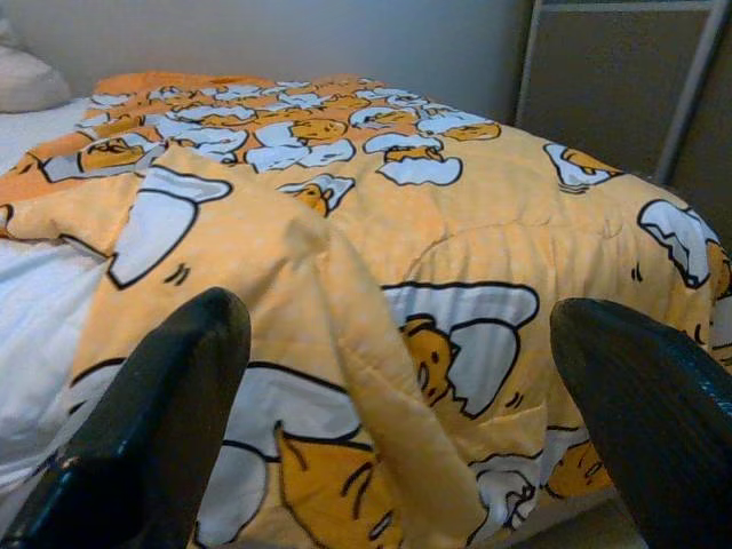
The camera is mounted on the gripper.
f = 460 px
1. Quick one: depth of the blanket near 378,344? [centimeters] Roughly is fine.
Maybe 40 centimeters.
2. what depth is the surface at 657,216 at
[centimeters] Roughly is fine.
Close to 57 centimeters.
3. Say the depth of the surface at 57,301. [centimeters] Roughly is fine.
42 centimeters.
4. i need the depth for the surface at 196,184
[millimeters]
The surface at 196,184 sits about 479 millimeters away.
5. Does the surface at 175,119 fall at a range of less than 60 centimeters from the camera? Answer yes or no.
no
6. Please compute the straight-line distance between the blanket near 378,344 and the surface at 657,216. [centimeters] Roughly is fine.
Best guess: 40 centimeters.
